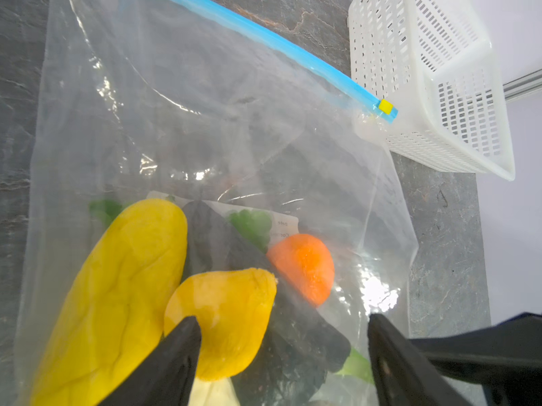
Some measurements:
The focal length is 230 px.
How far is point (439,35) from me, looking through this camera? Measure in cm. 38.8
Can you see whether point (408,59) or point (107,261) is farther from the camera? point (408,59)
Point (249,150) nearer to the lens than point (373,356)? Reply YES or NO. NO
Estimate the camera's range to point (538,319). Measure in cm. 11.0
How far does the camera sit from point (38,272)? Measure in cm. 13.5
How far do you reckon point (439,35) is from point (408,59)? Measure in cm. 28.9
